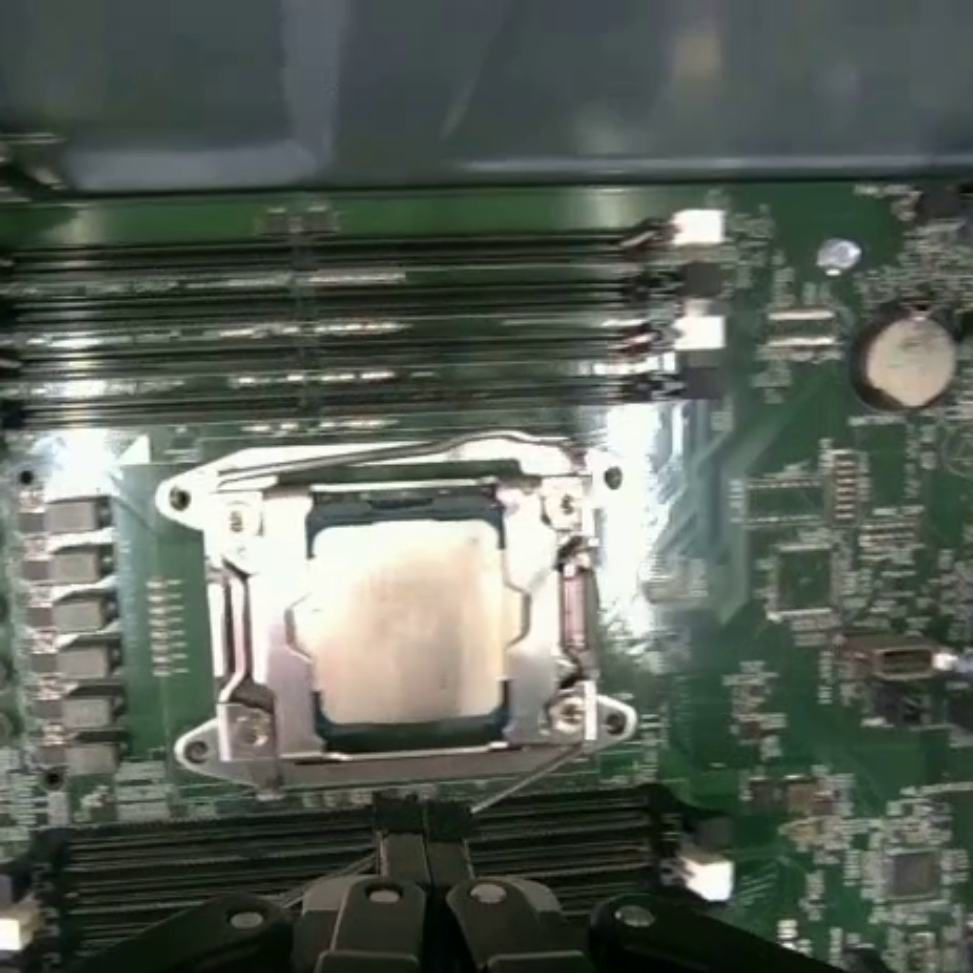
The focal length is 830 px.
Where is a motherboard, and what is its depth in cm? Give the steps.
Position in the image: (150, 534)
Endpoints: (358, 193), (359, 859)
Span in pixels = sqrt((359 - 358)^2 + (859 - 193)^2) = 666 px
Real span: about 14.6 cm
Depth = focal length * real span / span in pixels = 830 * 14.6 / 666 = 18.2 cm
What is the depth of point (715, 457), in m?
0.187
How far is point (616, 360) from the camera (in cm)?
18.0
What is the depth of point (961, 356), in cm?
18.9
